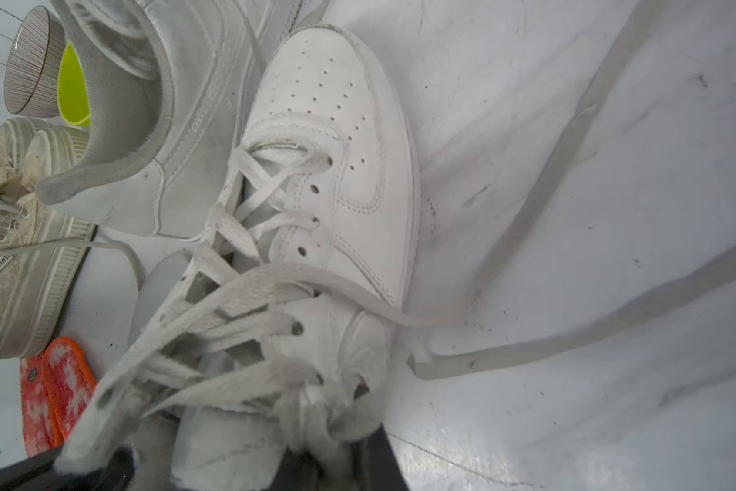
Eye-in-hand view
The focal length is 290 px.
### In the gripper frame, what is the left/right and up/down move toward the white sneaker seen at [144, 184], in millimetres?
It's 100 mm left and 44 mm up in the gripper's frame.

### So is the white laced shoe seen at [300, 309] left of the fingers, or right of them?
left

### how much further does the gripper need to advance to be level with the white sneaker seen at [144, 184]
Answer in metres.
0.079 m in the pointing direction.

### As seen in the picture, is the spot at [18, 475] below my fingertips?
Yes.

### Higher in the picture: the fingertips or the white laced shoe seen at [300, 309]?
In the picture, the white laced shoe seen at [300, 309] appears higher than the fingertips.

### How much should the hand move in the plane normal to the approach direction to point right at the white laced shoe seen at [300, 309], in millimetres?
It's 13 mm left and 30 mm up.

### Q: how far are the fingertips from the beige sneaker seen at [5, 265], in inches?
I'd put it at 15.3 in.

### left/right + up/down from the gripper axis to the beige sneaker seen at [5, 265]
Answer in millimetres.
To line the gripper up with the beige sneaker seen at [5, 265] in its own frame, it should move 337 mm left and 66 mm down.

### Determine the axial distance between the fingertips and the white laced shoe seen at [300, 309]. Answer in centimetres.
Something like 0.8 cm.

